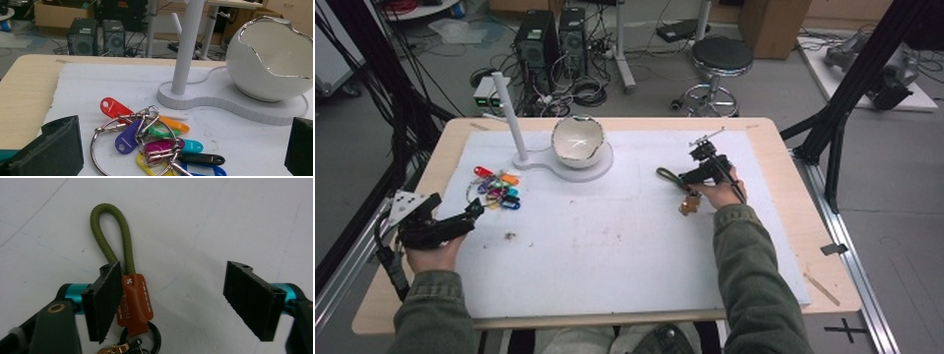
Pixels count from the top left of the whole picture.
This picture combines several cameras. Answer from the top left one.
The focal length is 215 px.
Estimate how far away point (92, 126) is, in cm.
25.3
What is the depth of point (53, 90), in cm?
33.3
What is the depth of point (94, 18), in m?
2.430
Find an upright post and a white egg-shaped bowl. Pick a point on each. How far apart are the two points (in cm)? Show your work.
Upright post: pixel (190, 39), depth ≈ 27.0 cm
White egg-shaped bowl: pixel (274, 64), depth ≈ 36.9 cm
Gap in the image plane ≈ 15.8 cm
Depth gap = 36.9 - 27.0 = 9.9 cm
Straight-line distance = sqrt(gap in the image plane^2 + depth gap^2) = sqrt(15.8^2 + 9.9^2) = 18.6 cm
